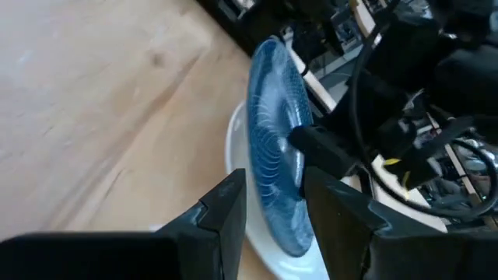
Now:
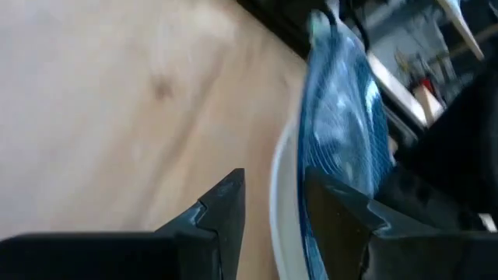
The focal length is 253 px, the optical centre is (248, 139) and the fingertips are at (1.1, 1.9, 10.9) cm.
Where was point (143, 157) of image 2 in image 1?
[139, 97]
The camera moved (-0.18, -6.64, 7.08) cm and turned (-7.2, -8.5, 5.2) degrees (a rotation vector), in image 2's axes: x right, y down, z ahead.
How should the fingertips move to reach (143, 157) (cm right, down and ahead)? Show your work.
Match in image 1: (139, 97)
Lens distortion: small
Without the rotation = (139, 97) rotated by (7.2, 8.5, -5.2) degrees = (174, 75)
Disparity in y = 75 − 157 = -82 px
Pixels from centre = 75 − 139 = -64 px
Depth = (focal length × move down − pixels from centre × move ahead) / disparity = (253 × (-6.64) − (-64) × 7.08) / (-82) = (-1679.92 − (-453.12)) / (-82) = -1226.8 / (-82) = 15.0 cm
Right of the camera = (x − centre x) × depth / focal length = (143 − 248) × 15.0 / 253 = -6.2 cm
Down from the camera = (y − centre y) × depth / focal length = (157 − 139) × 15.0 / 253 = 1.1 cm
Offset = (right, down, depth) − fingertips = (-6.2, 1.1, 15.0) − (1.1, 1.9, 10.9) = (-7.3, -0.8, 4.1) cm
If I closed now, would that point be between the fingertips? no
